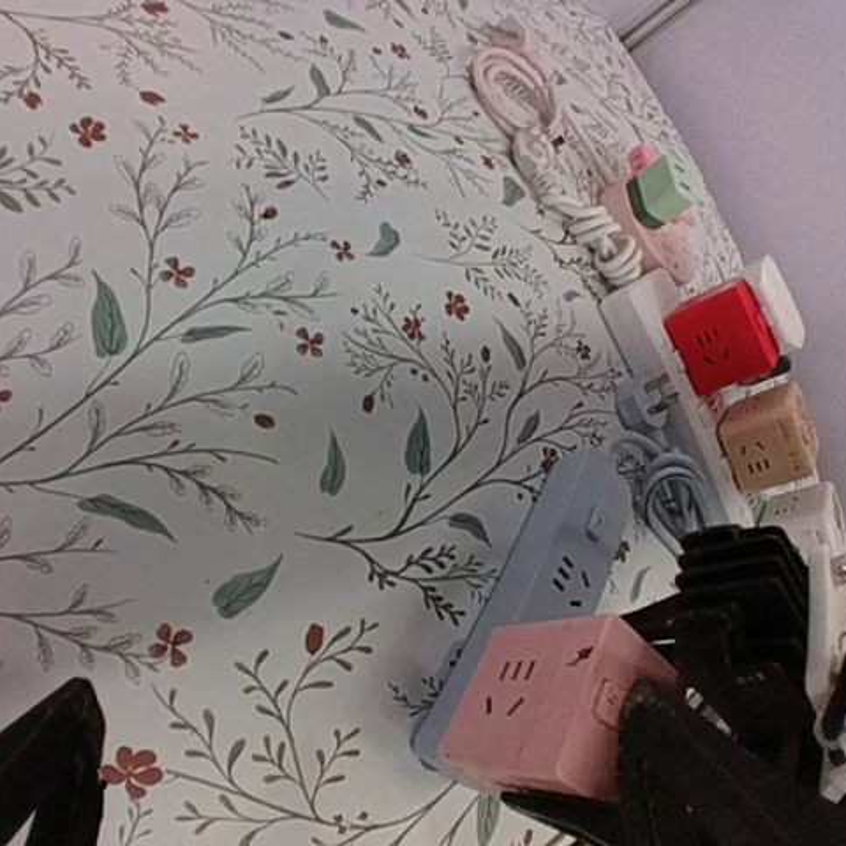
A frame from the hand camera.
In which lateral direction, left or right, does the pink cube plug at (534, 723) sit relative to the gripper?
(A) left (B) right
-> (B)
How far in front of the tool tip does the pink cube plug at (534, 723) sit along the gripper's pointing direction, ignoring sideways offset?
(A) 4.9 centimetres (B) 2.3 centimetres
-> (A)
